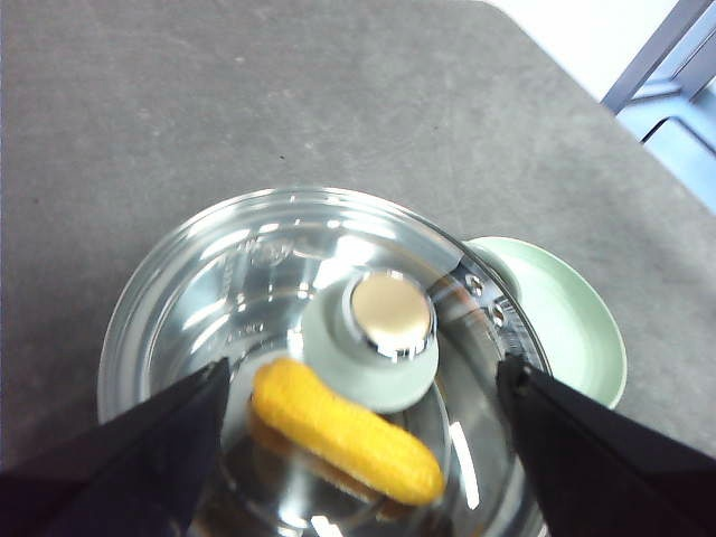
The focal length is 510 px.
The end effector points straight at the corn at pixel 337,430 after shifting 0.016 m to the left and 0.111 m down.
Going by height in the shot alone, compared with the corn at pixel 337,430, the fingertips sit higher.
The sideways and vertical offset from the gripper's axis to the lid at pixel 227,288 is 0.087 m to the left and 0.051 m down.
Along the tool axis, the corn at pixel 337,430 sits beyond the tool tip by 0.118 m.
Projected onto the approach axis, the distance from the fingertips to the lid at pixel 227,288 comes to 0.179 m.
